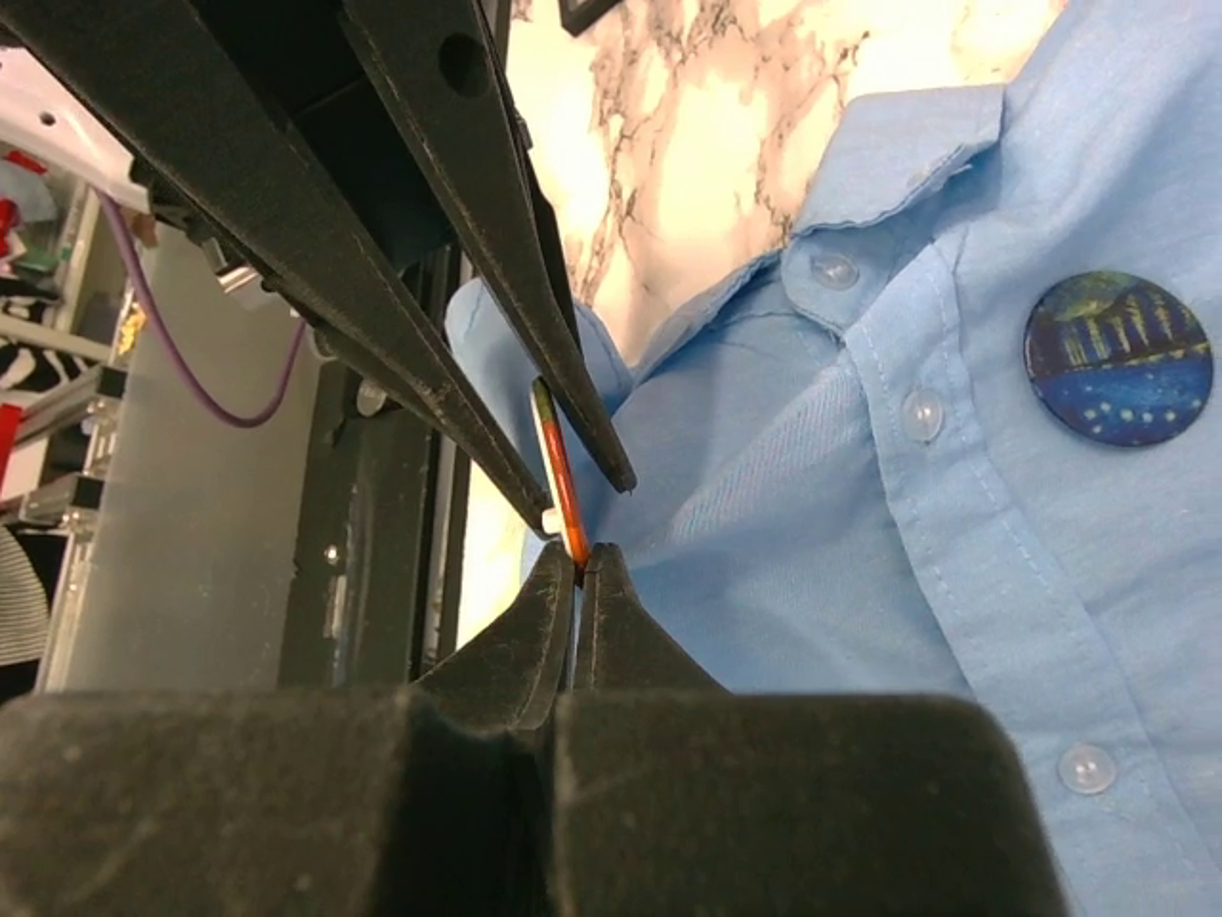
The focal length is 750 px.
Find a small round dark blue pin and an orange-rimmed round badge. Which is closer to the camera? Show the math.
Small round dark blue pin: at (1117, 354), depth ≈ 18.9 cm
Orange-rimmed round badge: at (548, 430), depth ≈ 14.1 cm
Compare the depths: 14.1 < 18.9
Closer: orange-rimmed round badge
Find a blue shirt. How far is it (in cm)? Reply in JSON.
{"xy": [863, 511], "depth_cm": 20.7}
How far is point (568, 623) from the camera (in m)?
0.10
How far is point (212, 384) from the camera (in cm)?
62.5
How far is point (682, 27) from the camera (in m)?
0.37
